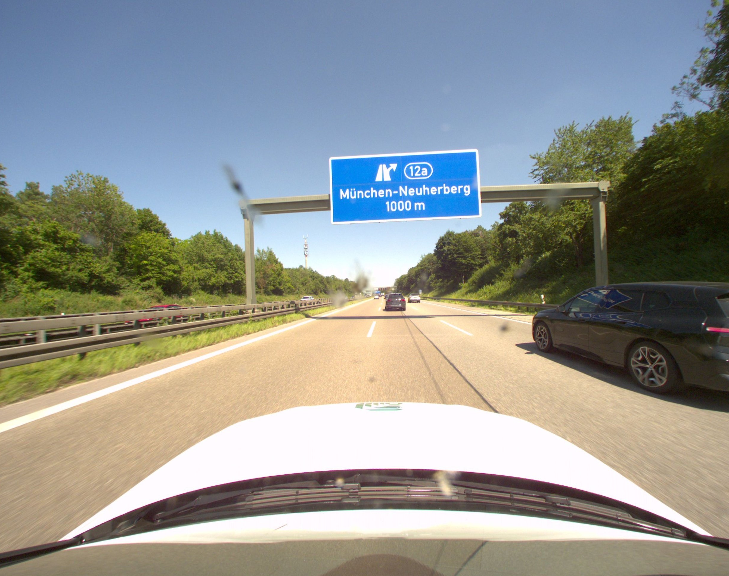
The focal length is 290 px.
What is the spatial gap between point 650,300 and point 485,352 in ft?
11.3

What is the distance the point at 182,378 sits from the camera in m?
5.49

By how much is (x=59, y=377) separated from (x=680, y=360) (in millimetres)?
9588

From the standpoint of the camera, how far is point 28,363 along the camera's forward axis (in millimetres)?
5073

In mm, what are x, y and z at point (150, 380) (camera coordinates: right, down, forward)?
(-3865, 1662, 5370)

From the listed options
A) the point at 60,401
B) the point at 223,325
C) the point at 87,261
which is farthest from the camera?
the point at 87,261

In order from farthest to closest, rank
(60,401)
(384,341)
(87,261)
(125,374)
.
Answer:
(87,261) > (384,341) > (125,374) > (60,401)

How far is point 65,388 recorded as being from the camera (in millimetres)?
5062

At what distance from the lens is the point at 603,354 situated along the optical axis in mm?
5130

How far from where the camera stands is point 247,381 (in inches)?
207

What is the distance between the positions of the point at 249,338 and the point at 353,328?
4398 millimetres

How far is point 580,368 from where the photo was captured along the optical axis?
5523 millimetres

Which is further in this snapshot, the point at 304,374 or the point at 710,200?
the point at 710,200

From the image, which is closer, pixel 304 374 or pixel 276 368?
pixel 304 374

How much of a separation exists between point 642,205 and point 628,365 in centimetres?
2494

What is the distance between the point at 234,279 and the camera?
2362 inches

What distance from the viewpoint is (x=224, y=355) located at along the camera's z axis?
7.49 metres

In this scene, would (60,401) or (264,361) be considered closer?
(60,401)

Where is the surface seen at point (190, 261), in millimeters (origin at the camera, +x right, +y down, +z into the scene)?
(-31808, -4815, 54352)

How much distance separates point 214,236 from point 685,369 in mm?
73246

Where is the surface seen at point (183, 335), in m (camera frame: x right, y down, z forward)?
(-5.53, 1.44, 9.05)

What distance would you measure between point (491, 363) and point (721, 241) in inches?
777

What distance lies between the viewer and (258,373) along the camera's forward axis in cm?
576
